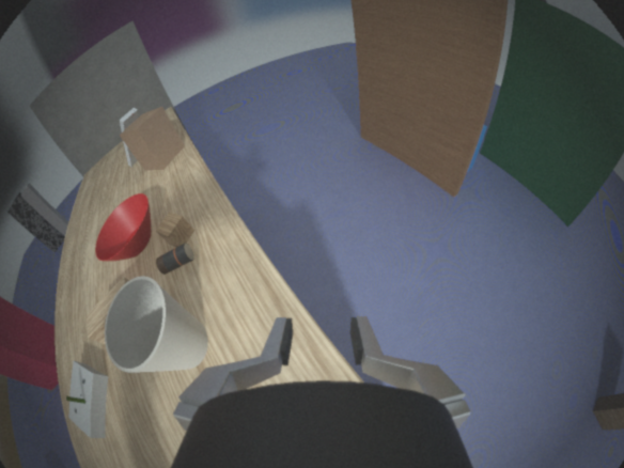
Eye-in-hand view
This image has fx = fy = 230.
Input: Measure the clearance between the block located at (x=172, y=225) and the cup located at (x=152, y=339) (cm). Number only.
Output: 9.8
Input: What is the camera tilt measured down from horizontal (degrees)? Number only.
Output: 54
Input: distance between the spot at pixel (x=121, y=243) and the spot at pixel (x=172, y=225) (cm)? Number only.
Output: 16.2
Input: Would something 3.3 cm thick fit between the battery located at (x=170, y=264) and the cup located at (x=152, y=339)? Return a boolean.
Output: true
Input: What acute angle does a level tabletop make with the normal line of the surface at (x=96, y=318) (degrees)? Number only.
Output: 89
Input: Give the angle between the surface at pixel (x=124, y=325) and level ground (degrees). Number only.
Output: 81
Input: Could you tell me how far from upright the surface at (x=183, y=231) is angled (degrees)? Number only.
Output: 0
